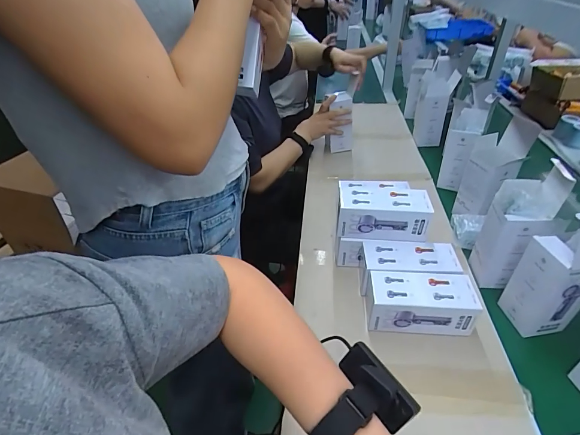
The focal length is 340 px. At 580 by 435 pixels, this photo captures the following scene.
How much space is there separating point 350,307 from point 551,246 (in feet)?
1.26

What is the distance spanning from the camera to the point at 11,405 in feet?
0.43

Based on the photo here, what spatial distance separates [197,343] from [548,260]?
516 millimetres

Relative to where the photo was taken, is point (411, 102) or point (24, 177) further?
point (411, 102)

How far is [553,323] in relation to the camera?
539 millimetres

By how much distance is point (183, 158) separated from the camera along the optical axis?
32.7 centimetres

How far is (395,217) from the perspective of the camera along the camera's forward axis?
61.0cm

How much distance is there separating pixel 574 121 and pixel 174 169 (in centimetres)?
128.8

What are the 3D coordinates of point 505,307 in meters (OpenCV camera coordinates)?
(0.381, 0.160, 0.605)

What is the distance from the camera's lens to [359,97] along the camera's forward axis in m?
1.65

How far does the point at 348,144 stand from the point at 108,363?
3.207 feet

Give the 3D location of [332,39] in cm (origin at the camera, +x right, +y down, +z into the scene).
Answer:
(25.9, -109.2, 209.5)

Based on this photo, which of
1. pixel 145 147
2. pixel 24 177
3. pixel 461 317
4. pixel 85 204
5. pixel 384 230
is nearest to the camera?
pixel 145 147

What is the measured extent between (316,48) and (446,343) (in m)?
1.00

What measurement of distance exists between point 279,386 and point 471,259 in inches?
23.41

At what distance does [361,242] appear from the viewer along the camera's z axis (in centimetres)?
65.0

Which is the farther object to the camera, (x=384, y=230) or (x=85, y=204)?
(x=384, y=230)

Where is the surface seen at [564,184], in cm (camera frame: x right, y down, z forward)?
(43.4, -5.3, 54.1)

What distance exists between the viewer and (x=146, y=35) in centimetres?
29.5

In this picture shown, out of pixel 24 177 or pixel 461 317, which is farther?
pixel 24 177

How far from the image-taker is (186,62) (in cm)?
58.2

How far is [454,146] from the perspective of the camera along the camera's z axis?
86.5 centimetres

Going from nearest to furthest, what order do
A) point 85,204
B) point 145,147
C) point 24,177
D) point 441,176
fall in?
1. point 145,147
2. point 85,204
3. point 441,176
4. point 24,177
